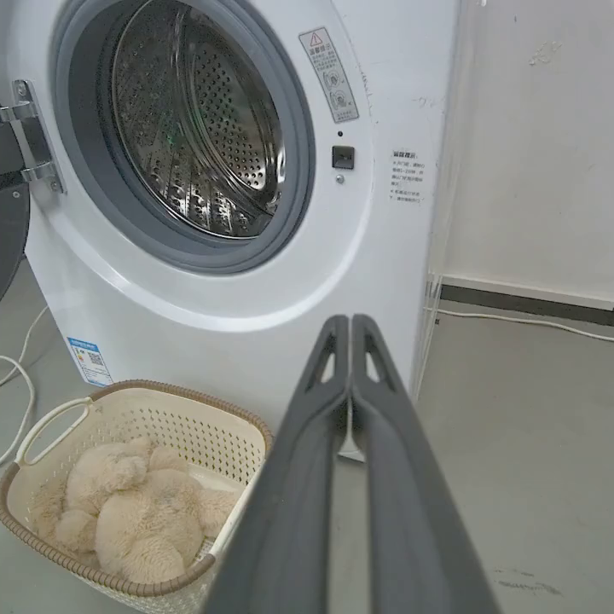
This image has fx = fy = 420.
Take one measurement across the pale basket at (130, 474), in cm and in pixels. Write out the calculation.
True size ≈ 25.9 cm
Opposite edges: (84, 581), (169, 386)
Size in the image = √((169 − 84)² + (581 − 386)²) = 213 px
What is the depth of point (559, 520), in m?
0.594
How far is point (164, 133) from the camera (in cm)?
65.0
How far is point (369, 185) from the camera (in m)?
0.419
